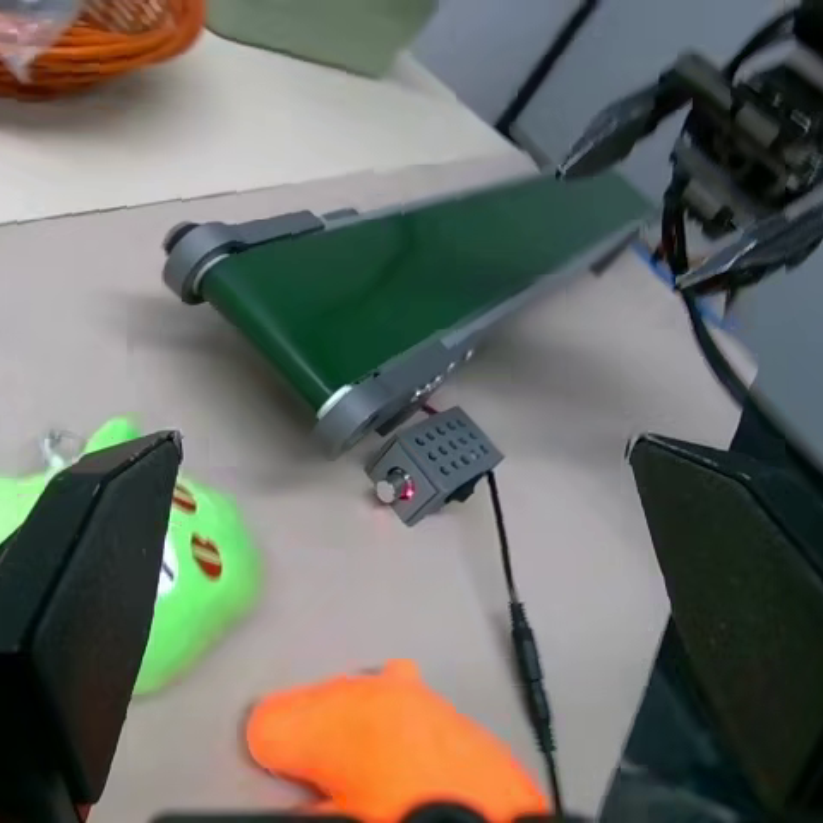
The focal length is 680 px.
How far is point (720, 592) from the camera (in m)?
0.079
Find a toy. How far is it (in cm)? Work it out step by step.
Location: (378, 741)
Edge pixels: (247, 740), (499, 740)
Size in pixels = 499 - 247 = 252 px
True size ~ 8.8 cm
Depth = focal length * true size / size in pixels = 680 * 8.8 / 252 = 23.7 cm
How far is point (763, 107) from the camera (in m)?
0.268
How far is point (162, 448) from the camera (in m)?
0.094
